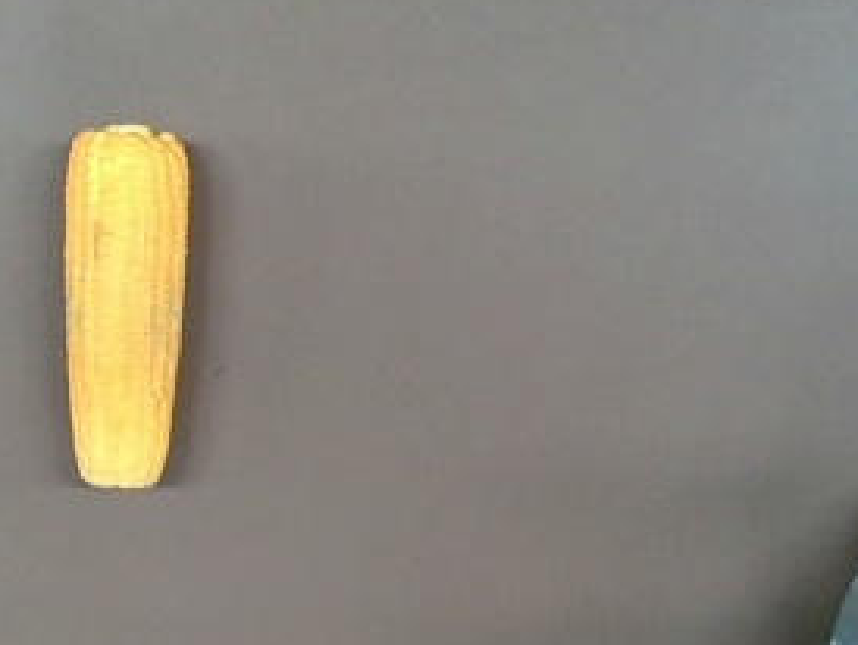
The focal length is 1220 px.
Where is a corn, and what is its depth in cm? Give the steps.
Position in the image: (129, 173)
Edge pixels: (126, 126), (126, 486)
Size in pixels = 486 - 126 = 360 px
Real size ≈ 15.2 cm
Depth = focal length × real size / size in pixels = 1220 × 15.2 / 360 = 51.5 cm
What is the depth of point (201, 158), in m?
0.536
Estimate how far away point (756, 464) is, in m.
0.565
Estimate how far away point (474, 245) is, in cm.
54.4
